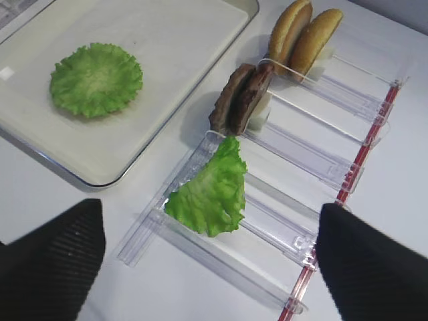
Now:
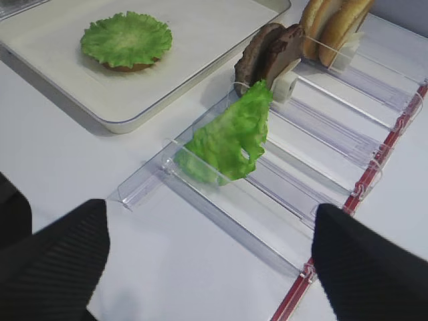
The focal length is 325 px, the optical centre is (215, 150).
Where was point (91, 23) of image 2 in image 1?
[56, 64]
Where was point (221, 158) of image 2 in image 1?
[207, 214]
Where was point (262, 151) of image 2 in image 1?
[242, 216]
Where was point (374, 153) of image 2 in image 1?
[346, 175]
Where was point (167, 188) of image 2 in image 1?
[161, 240]
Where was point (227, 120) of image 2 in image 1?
[207, 182]
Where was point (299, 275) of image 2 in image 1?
[284, 307]
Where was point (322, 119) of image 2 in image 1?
[297, 141]
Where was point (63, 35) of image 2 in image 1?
[31, 77]
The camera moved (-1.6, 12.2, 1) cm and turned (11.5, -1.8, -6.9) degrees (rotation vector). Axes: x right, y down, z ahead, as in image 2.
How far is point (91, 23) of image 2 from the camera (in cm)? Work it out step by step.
Same point in image 1: (56, 64)
Lens distortion: small
Without the rotation = (56, 64) rotated by (-11.5, 1.8, 6.9) degrees = (81, 115)
Shift in y = 115 - 23 = 92 px
Pixels from centre = 115 - 150 = -35 px
Depth = (focal length × move down - pixels from centre × move ahead) / shift = (325 × 12.2 - (-35) × 1) / 92 = (3965 - (-35)) / 92 = 4000 / 92 = 43.5 cm
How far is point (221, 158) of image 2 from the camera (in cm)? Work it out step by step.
Same point in image 1: (207, 214)
Lens distortion: small
Without the rotation = (207, 214) rotated by (-11.5, 1.8, 6.9) degrees = (205, 284)
Shift in y = 284 - 158 = 126 px
Pixels from centre = 284 - 150 = 134 px
Depth = (focal length × move down - pixels from centre × move ahead) / shift = (325 × 12.2 - 134 × 1) / 126 = (3965 - 134) / 126 = 3831 / 126 = 30.4 cm
